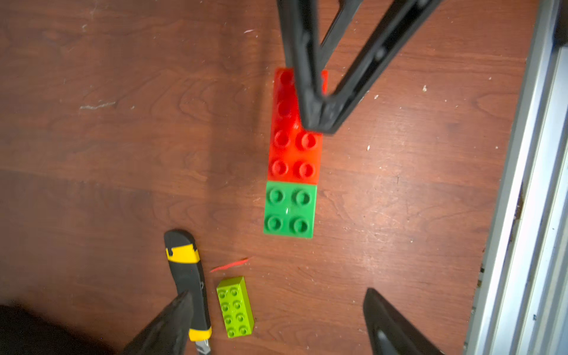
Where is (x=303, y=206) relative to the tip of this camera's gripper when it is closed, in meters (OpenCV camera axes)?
(0.014, -0.037, 0.025)

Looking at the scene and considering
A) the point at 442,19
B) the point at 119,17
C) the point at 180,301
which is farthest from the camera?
the point at 119,17

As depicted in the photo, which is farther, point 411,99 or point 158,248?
point 158,248

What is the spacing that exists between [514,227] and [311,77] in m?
0.33

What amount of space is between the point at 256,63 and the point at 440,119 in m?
0.23

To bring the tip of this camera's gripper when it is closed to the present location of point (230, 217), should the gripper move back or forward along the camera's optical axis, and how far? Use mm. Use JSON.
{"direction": "forward", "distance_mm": 177}

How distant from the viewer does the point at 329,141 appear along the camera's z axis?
0.25 metres

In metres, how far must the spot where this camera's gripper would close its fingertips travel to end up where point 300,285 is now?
0.20

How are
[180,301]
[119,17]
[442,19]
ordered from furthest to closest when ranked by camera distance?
1. [119,17]
2. [442,19]
3. [180,301]

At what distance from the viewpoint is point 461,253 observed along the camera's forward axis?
0.823 ft

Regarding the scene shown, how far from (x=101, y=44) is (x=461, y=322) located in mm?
589

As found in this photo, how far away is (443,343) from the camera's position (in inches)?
10.25

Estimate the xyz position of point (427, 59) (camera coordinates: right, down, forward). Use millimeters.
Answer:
(176, -138, 237)

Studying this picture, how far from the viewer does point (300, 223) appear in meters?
0.12

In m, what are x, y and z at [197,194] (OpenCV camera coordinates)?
(-0.113, 0.015, 0.273)

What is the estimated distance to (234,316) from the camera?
25.9 cm

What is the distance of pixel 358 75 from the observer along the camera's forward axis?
77mm

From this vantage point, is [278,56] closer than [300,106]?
No

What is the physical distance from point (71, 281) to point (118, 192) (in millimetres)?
153

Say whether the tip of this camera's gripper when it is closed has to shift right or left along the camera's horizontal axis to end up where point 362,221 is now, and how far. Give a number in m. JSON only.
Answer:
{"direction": "right", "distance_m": 0.106}

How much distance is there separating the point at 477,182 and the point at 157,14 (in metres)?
0.45

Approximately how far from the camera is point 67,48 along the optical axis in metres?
0.27

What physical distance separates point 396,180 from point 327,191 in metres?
0.09

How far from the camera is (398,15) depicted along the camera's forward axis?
65 millimetres

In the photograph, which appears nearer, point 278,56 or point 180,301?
point 180,301

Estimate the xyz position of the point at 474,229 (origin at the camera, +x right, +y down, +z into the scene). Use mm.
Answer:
(243, 54, 247)

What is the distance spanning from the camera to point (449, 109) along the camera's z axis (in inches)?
9.39
